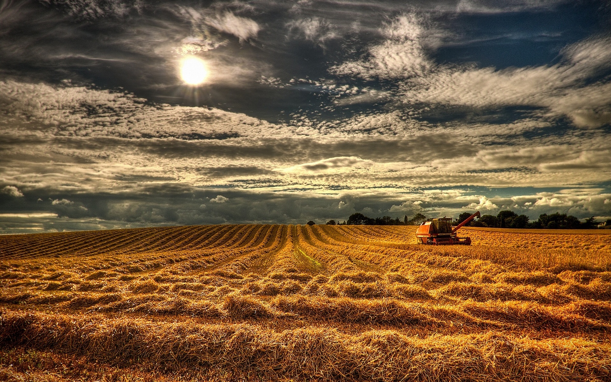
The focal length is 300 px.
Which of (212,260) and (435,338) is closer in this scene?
(435,338)

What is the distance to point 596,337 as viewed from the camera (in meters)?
6.34

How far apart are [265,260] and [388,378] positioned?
16502 millimetres

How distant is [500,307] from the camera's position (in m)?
7.40

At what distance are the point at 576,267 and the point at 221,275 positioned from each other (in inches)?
548

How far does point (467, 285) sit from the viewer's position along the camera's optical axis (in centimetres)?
948

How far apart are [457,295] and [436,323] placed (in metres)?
3.04

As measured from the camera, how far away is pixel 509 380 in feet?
14.0

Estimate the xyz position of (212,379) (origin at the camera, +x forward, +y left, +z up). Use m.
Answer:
(4.43, 1.38, -2.79)

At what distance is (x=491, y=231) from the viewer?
47.1 meters

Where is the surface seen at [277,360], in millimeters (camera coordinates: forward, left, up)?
(4746, 442, -2695)

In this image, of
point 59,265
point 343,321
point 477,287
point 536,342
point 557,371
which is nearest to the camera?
point 557,371

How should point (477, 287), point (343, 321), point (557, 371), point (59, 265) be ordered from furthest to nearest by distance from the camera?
point (59, 265)
point (477, 287)
point (343, 321)
point (557, 371)

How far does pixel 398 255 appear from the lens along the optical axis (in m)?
17.4

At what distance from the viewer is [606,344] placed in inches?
209

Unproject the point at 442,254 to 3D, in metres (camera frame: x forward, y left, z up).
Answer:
(15.84, -7.26, -3.35)

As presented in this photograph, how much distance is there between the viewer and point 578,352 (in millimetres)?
4723

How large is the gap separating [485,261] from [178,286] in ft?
40.6

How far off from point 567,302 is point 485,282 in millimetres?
2540

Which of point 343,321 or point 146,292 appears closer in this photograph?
point 343,321

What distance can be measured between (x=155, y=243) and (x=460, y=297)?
35.9 metres

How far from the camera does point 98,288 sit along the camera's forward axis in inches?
427

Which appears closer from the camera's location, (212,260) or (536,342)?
(536,342)
